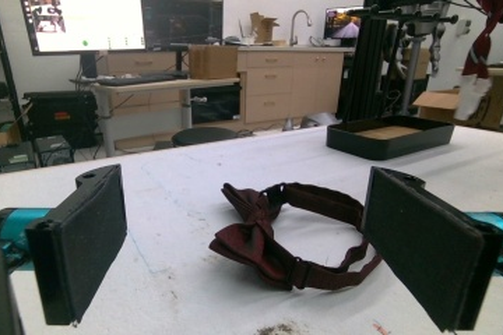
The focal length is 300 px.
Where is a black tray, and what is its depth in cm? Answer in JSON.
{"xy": [400, 138], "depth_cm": 40.6}
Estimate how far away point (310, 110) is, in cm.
327.7
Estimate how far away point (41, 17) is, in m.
1.376
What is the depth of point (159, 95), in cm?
226.6
